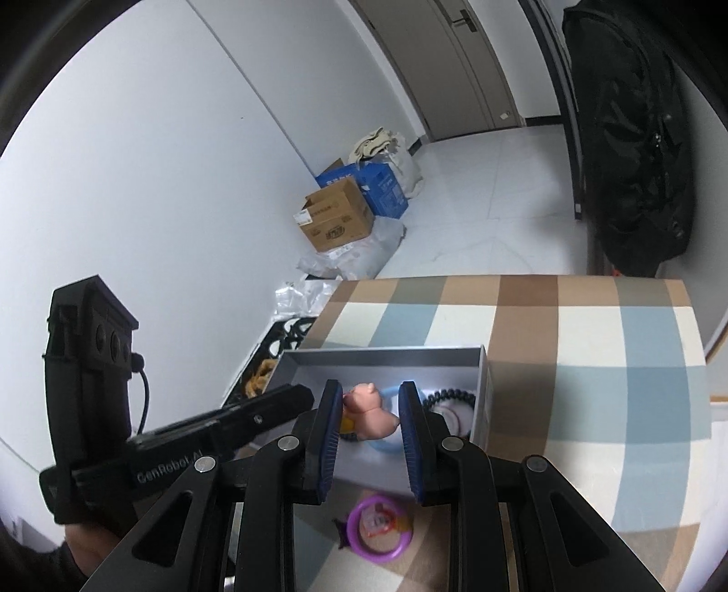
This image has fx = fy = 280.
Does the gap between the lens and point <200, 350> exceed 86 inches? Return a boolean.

False

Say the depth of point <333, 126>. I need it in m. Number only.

1.305

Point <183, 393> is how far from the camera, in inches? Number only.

32.3

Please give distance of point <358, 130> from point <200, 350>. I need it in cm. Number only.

152.1

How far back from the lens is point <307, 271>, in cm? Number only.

120.3

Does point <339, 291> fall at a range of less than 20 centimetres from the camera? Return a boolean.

False

